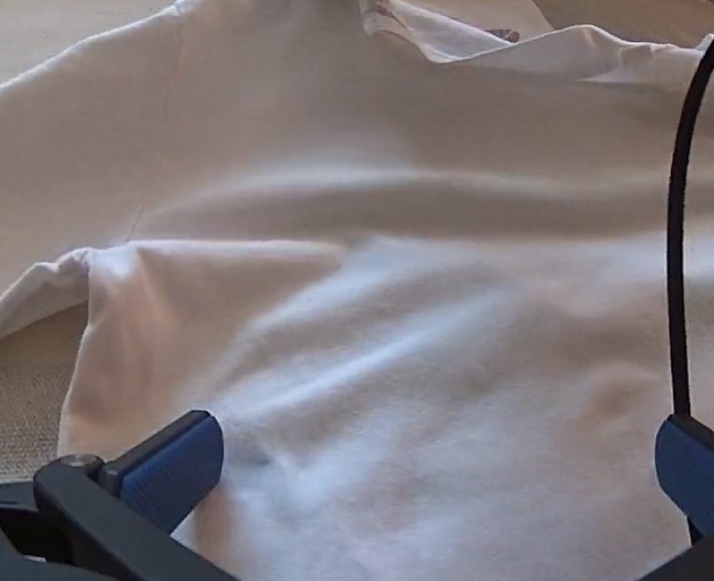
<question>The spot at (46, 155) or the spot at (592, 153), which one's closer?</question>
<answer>The spot at (46, 155)</answer>
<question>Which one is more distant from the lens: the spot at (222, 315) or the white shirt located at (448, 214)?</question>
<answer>The white shirt located at (448, 214)</answer>
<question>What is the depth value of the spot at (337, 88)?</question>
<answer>22.8 cm</answer>
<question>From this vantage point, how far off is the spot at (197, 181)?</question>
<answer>21.5 cm</answer>
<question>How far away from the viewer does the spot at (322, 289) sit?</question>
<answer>20.3 cm</answer>
